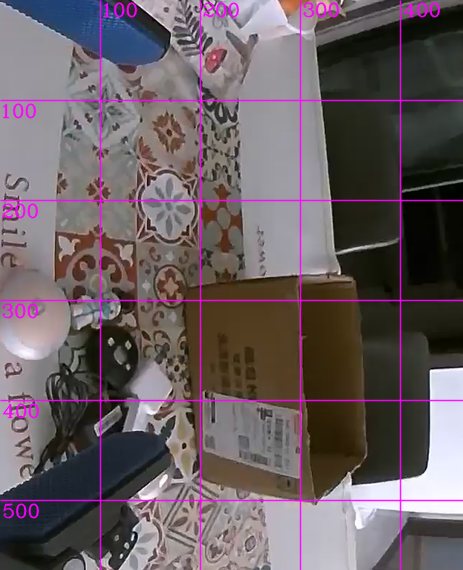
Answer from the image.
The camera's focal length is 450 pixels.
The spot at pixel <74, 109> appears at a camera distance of 16.0in.
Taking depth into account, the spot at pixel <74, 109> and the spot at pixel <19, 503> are 16.3in apart.
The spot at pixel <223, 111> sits 23.8in from the camera.
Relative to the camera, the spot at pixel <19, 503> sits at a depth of 3.0in.
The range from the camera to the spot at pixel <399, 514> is 124.3in.
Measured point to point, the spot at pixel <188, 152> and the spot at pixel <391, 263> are 109.8in apart.
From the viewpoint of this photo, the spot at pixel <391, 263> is 120.4in away.
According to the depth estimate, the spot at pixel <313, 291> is 22.4in from the camera.
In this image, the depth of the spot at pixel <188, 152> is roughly 21.3in.
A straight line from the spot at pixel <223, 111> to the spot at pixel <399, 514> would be 142.3in long.
